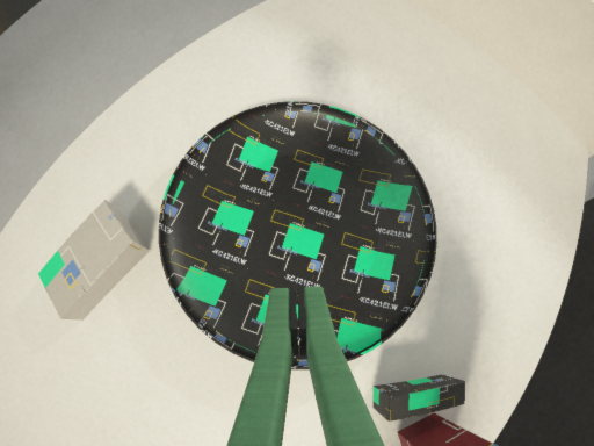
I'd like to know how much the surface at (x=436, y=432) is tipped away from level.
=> Around 90°.
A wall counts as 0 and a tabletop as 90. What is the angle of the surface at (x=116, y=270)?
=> Around 0°.
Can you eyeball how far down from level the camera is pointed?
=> Around 72°.
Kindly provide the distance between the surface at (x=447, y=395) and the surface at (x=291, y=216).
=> Around 191 millimeters.
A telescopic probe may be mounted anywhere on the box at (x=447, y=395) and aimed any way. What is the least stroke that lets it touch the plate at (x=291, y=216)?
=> Around 35 millimeters.
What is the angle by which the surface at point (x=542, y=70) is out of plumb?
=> Around 0°.
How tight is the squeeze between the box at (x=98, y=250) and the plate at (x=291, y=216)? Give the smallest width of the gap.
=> Around 20 millimeters.
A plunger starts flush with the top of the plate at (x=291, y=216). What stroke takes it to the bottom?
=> Around 26 millimeters.
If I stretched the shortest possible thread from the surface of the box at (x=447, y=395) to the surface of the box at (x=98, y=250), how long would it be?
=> Around 218 millimeters.
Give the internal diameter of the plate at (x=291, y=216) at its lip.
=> Around 219 millimeters.
